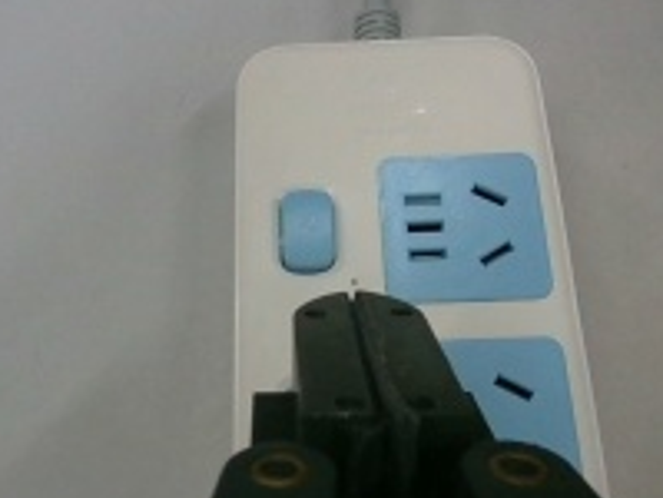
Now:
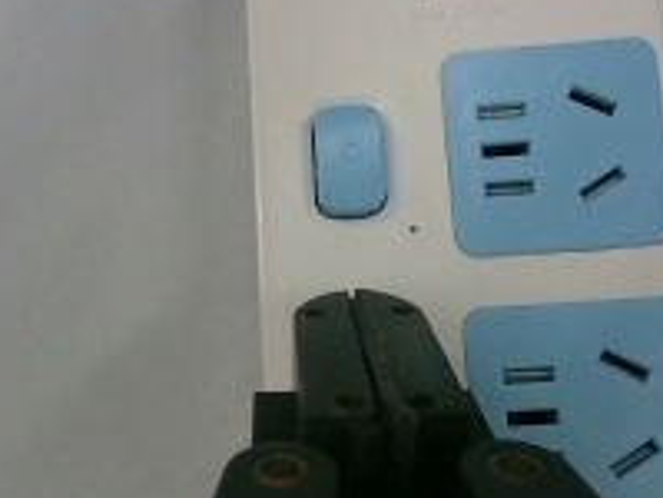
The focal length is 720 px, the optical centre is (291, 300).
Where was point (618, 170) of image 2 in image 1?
[508, 245]
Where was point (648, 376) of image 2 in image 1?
[531, 397]
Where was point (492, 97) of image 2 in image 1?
[415, 190]
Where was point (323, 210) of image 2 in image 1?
[286, 266]
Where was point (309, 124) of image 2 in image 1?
[279, 203]
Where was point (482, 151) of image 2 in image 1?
[407, 227]
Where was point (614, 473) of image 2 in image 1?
hidden
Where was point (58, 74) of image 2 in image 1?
[82, 170]
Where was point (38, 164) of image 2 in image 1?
[59, 238]
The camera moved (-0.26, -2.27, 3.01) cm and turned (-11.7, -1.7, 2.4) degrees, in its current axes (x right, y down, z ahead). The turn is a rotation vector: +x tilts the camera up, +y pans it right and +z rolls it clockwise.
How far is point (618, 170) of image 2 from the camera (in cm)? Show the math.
In image 1: (508, 245)
Lens distortion: small
With the camera's turn undone = (508, 245) rotated by (11.7, 1.7, -2.4) degrees = (535, 81)
Parallax in y = 81 − 170 = -89 px
Pixels from centre = 81 − 300 = -219 px
Depth = (focal length × move down − pixels from centre × move ahead) ÷ parallax = (720 × (-2.27) − (-219) × 3.01) ÷ (-89) = (-1634.4 − (-659.19)) ÷ (-89) = -975.21 ÷ (-89) = 11.0 cm
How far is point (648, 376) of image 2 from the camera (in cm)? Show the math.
In image 1: (531, 397)
Lens distortion: small
With the camera's turn undone = (531, 397) rotated by (11.7, 1.7, -2.4) degrees = (555, 239)
Parallax in y = 239 − 376 = -137 px
Pixels from centre = 239 − 300 = -61 px
Depth = (focal length × move down − pixels from centre × move ahead) ÷ parallax = (720 × (-2.27) − (-61) × 3.01) ÷ (-137) = (-1634.4 − (-183.61)) ÷ (-137) = -1450.79 ÷ (-137) = 10.6 cm
